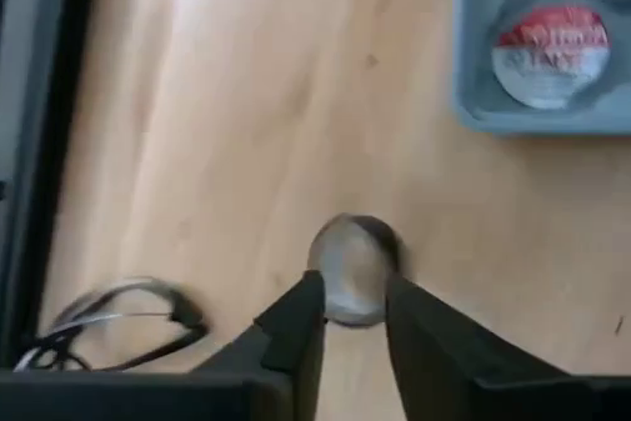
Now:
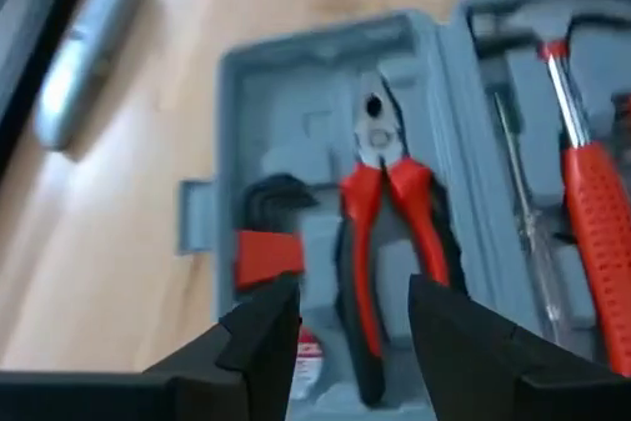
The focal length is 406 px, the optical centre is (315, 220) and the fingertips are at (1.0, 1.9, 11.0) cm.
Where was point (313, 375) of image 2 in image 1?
[588, 73]
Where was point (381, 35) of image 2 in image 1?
out of view
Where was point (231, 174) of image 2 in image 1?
out of view
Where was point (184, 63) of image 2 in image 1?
out of view
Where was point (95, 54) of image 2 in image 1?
out of view
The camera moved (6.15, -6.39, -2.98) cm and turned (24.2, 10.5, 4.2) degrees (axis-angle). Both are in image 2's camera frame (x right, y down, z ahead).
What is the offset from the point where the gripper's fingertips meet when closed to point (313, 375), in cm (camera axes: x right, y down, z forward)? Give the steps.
Match in image 1: (588, 73)
Lens distortion: small
Without the rotation = (588, 73) rotated by (-24.2, -10.5, -4.2) degrees = (474, 242)
Parallax in x = 474 - 313 = 161 px
Pixels from centre = 474 - 315 = 159 px
Depth = (focal length * move right - pixels from centre * move ahead) / parallax = (406 * 6.15 - 159 * (-2.98)) / 161 = (2496.9 - (-473.82)) / 161 = 2970.72 / 161 = 18.5 cm
Right of the camera = (x - centre x) * depth / focal length = (313 - 315) * 18.5 / 406 = -0.1 cm
Down from the camera = (y - centre y) * depth / focal length = (375 - 220) * 18.5 / 406 = 7.1 cm
From the fingertips = (right, down, depth) - fingertips = (-0.1, 7.1, 18.5) - (1.0, 1.9, 11.0) = (-1.1, 5.2, 7.5) cm
Between the fingers? no
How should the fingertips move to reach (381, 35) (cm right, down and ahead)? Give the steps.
Match in image 1: out of view, so can't triangulate
Depth by eye ≈ 22.2 cm
Right of the camera = (x - centre x) * depth / focal length = (381 - 315) * 22.2 / 406 = 3.6 cm
Down from the camera = (y - centre y) * depth / focal length = (35 - 220) * 22.2 / 406 = -10.1 cm
From the fingertips = (right, down, depth) - fingertips = (3.6, -10.1, 22.2) - (1.0, 1.9, 11.0) = (2.6, -12.0, 11.2) cm
Between the fingers? no
